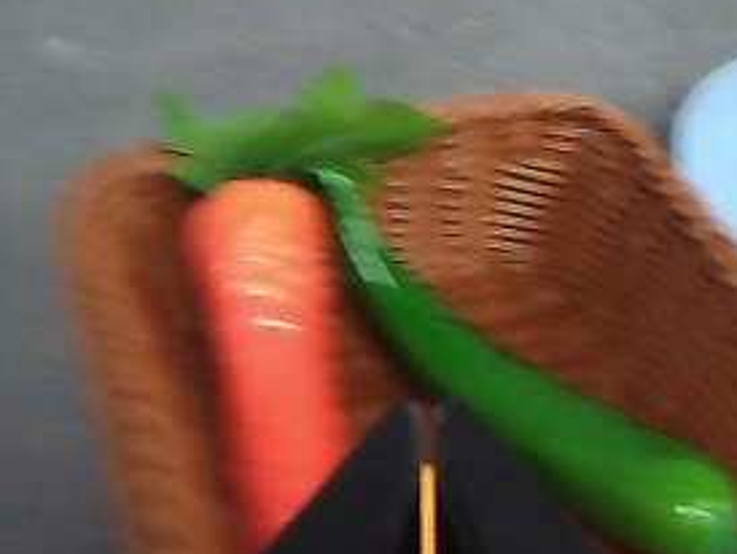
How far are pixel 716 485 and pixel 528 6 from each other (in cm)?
31.2

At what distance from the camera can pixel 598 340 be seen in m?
0.414

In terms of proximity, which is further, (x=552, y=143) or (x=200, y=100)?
(x=200, y=100)

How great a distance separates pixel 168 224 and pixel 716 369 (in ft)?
0.568

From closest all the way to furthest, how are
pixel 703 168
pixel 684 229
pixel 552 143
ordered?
pixel 684 229 → pixel 552 143 → pixel 703 168

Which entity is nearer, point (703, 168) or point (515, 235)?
point (515, 235)

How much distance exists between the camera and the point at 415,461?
0.368ft

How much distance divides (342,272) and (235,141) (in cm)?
5.4

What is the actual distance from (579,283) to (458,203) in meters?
0.051

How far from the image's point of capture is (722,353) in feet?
1.209

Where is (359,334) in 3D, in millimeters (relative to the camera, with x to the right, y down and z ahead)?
(-3, 18, 396)

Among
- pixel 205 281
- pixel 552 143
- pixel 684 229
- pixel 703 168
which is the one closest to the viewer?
pixel 205 281

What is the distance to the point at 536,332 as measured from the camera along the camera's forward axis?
420 mm

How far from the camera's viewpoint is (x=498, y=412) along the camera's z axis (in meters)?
0.363

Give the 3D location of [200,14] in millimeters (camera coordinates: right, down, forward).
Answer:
(-77, -120, 557)

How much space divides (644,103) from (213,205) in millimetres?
248

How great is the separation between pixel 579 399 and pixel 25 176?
234 millimetres

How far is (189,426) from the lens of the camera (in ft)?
1.117

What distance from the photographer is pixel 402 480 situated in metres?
0.108

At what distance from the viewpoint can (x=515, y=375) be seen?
0.371 metres

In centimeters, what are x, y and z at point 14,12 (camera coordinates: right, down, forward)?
(-15.8, -11.8, 54.7)

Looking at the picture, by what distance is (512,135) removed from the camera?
1.368 feet
